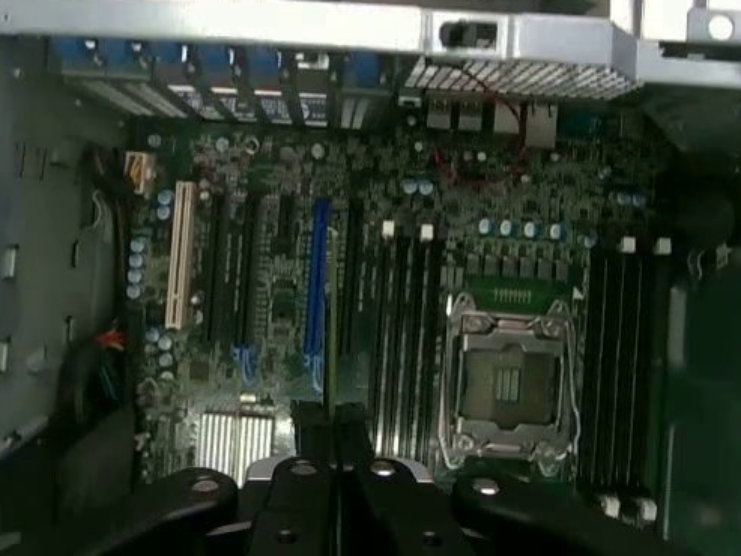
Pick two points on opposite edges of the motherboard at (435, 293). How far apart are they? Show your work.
True span: about 31.3 cm
Edge pixels: (127, 287), (659, 298)
Apparent span = sqrt((659 - 127)^2 + (298 - 287)^2) = 532 px
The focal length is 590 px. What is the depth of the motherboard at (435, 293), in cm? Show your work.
Depth = focal length * true span / apparent span = 590 * 31.3 / 532 = 34.7 cm
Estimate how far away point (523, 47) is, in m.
0.206
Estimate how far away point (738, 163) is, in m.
0.290
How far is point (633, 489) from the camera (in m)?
0.336
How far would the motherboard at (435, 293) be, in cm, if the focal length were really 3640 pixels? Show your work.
Depth = focal length * true span / apparent span = 3640 * 31.3 / 532 = 214.2 cm
